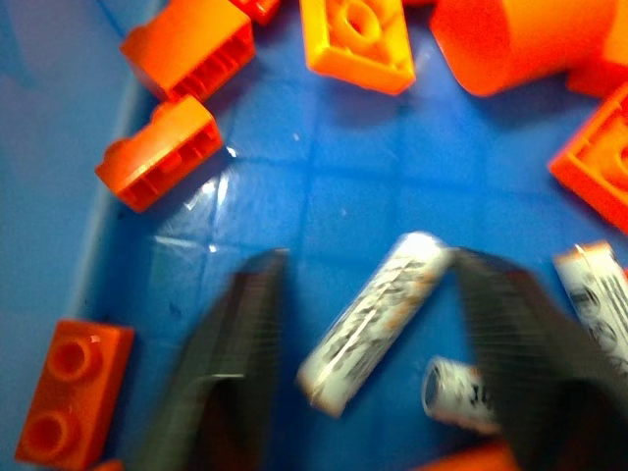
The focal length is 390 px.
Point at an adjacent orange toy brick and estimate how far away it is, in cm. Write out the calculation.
Pixel: (64, 432)
Edges: (39, 382), (113, 407)
Size in pixels = √((113 - 39)² + (407 - 382)²) = 78 px
Real size ≈ 1.7 cm
Distance = focal length × real size / size in pixels = 390 × 1.7 / 78 = 8.5 cm
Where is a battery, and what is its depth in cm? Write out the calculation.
Pixel: (356, 342)
Edges: (311, 403), (433, 236)
Size in pixels = √((433 - 311)² + (403 - 236)²) = 207 px
Real size ≈ 5.4 cm
Distance = focal length × real size / size in pixels = 390 × 5.4 / 207 = 10.2 cm
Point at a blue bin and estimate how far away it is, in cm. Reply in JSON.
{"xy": [330, 167], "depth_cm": 11.7}
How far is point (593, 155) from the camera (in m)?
0.11
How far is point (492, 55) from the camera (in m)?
0.11
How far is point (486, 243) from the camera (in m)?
0.11
